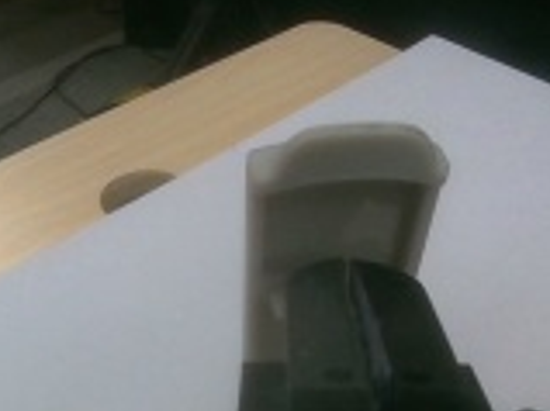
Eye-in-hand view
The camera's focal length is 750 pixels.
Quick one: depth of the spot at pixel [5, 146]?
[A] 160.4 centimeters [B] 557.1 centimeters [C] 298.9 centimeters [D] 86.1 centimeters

A

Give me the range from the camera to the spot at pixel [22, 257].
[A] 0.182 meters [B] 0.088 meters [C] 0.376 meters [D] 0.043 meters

C

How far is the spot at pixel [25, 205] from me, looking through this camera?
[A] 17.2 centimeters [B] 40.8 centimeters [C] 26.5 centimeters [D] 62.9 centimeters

B

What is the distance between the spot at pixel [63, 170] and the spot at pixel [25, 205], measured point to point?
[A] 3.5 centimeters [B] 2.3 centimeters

A

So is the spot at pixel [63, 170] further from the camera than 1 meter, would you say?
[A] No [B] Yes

A

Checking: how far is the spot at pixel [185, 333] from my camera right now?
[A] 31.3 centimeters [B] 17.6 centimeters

A

